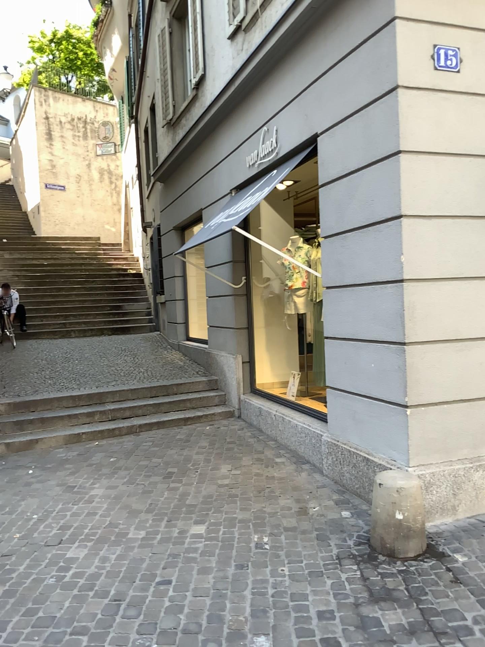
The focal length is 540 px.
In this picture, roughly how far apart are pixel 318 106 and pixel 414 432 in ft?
8.50

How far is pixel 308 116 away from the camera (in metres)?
4.45

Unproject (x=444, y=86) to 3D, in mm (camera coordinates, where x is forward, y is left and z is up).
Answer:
(3502, -1307, 1531)

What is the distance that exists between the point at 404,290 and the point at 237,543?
189 centimetres

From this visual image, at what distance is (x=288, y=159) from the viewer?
493 centimetres

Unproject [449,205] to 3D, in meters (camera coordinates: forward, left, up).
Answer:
(3.54, -1.35, 0.77)

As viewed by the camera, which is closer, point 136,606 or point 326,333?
point 136,606

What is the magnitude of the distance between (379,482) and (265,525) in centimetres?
83

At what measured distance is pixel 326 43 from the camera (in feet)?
13.5

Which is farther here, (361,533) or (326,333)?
(326,333)

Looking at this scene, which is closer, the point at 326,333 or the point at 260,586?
the point at 260,586

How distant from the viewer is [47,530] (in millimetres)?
3611

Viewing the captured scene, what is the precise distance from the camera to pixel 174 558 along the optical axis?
3166 mm

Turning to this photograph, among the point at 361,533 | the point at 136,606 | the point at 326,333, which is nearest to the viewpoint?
the point at 136,606

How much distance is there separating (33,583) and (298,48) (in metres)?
4.36

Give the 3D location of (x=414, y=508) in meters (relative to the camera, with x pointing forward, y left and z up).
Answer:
(3.14, -1.00, -1.09)

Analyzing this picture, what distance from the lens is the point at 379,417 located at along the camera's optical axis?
3758 millimetres

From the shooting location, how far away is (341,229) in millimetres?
4059

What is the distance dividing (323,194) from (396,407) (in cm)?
175

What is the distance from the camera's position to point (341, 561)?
306 cm

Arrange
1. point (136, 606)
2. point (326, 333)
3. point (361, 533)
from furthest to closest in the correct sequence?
point (326, 333) → point (361, 533) → point (136, 606)

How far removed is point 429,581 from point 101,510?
2270mm

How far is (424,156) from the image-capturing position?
11.4 ft
